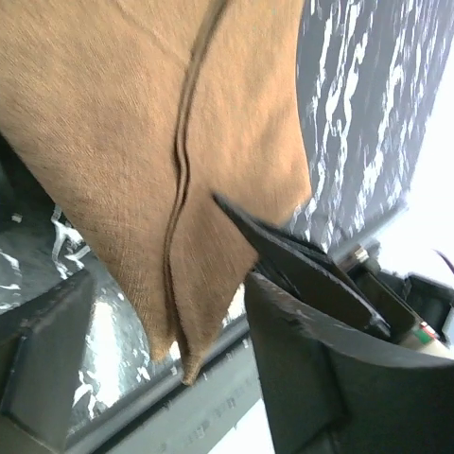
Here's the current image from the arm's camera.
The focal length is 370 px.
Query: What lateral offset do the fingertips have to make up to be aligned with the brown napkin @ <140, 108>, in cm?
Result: 1.5 left
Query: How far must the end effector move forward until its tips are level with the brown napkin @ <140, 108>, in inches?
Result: 3.2
